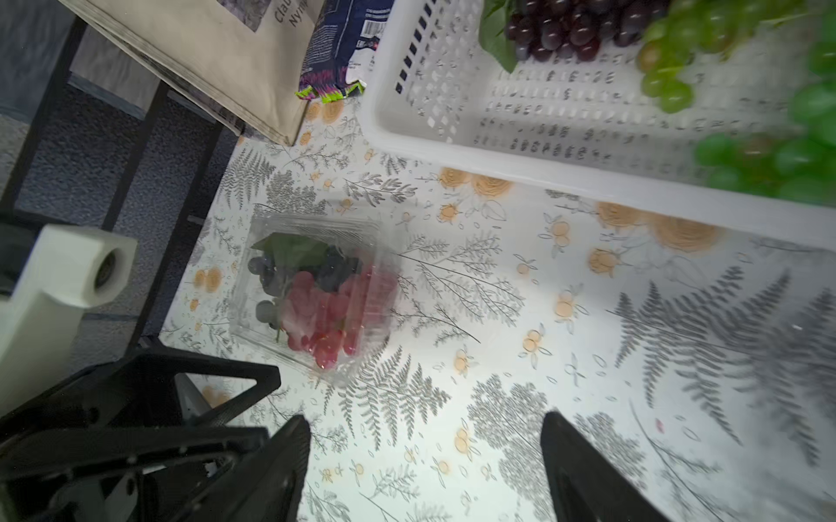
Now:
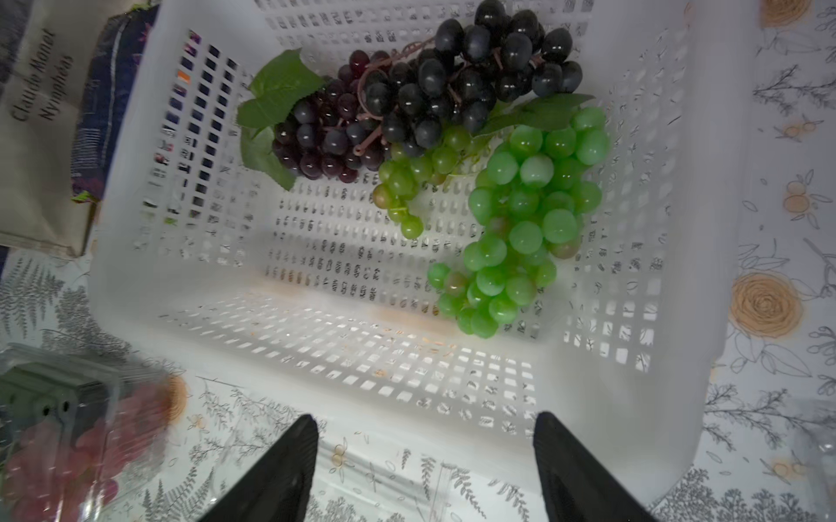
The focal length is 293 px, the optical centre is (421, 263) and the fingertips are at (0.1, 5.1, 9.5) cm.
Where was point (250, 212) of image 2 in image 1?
[467, 94]
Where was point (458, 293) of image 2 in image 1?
[758, 160]
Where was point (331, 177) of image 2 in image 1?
[561, 58]
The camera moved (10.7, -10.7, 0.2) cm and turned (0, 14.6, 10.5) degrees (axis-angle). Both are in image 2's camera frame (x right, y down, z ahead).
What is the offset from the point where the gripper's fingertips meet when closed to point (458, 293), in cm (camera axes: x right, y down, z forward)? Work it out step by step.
In image 1: (758, 160)
Lens distortion: small
Without the rotation = (758, 160) rotated by (0, -14.6, -10.5) degrees = (604, 139)
Shift in y = 139 − 293 = -154 px
Pixels from centre = 139 − 263 = -124 px
Depth = (focal length × move down − pixels from centre × move ahead) / shift = (293 × (-10.7) − (-124) × 0.2) / (-154) = (-3135.1 − (-24.8)) / (-154) = -3110.3 / (-154) = 20.2 cm
Right of the camera = (x − centre x) × depth / focal length = (458 − 421) × 20.2 / 293 = 2.6 cm
Down from the camera = (y − centre y) × depth / focal length = (293 − 263) × 20.2 / 293 = 2.1 cm
Offset = (right, down, depth) − fingertips = (2.6, 2.1, 20.2) − (0.1, 5.1, 9.5) = (2.5, -3.0, 10.7) cm
Between the fingers? no
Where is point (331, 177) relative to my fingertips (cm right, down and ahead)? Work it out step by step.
In image 1: (561, 58)
Lens distortion: small
Without the rotation = (561, 58) rotated by (0, -14.6, -10.5) degrees = (442, 58)
Shift in y = 58 − 177 = -119 px
Pixels from centre = 58 − 263 = -205 px
Depth = (focal length × move down − pixels from centre × move ahead) / shift = (293 × (-10.7) − (-205) × 0.2) / (-119) = (-3135.1 − (-41)) / (-119) = -3094.1 / (-119) = 26.0 cm
Right of the camera ≈ -8.0 cm
Down from the camera ≈ -7.1 cm
Offset = (right, down, depth) − fingertips = (-8.0, -7.1, 26.0) − (0.1, 5.1, 9.5) = (-8.1, -12.2, 16.5) cm
Between the fingers? no
